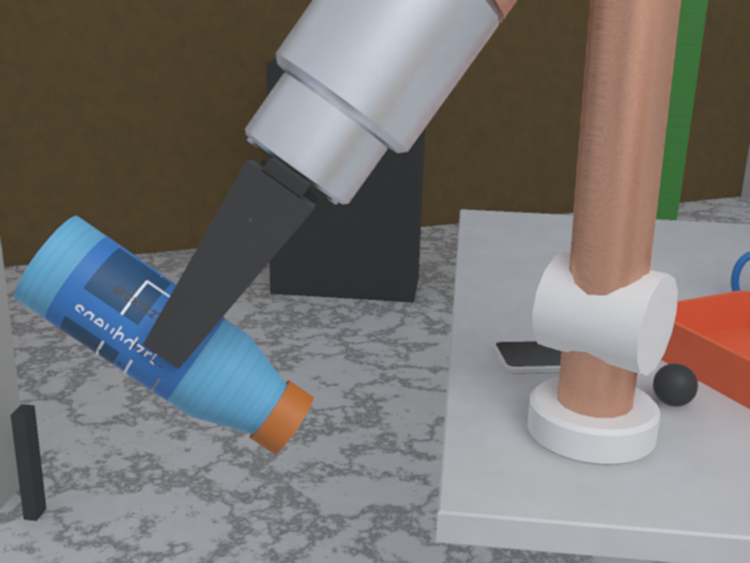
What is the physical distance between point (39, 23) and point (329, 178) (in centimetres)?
360.6

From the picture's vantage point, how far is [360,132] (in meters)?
0.345

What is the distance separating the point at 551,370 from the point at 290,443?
161.5 centimetres

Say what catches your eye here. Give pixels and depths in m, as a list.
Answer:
- bottle (125, 314): 0.359 m

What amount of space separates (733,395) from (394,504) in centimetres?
140.6

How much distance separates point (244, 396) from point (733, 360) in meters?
0.671

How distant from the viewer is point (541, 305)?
779mm

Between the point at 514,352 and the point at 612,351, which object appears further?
the point at 514,352

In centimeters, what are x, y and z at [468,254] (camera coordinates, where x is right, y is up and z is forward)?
(13.9, 4.0, 134.0)

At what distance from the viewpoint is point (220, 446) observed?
244.8cm

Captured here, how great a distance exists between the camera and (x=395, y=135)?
13.82 inches

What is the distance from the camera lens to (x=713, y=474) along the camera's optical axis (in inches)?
30.36

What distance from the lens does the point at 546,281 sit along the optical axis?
2.561 ft

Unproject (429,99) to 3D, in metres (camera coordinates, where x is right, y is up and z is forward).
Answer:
(0.022, 0.072, 0.353)

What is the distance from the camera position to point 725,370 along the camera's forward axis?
910 mm

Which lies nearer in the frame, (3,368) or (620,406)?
(620,406)

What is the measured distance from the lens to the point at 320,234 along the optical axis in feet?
11.361

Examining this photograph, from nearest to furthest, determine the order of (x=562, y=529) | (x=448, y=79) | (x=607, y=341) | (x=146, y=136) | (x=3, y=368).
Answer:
(x=448, y=79), (x=562, y=529), (x=607, y=341), (x=3, y=368), (x=146, y=136)
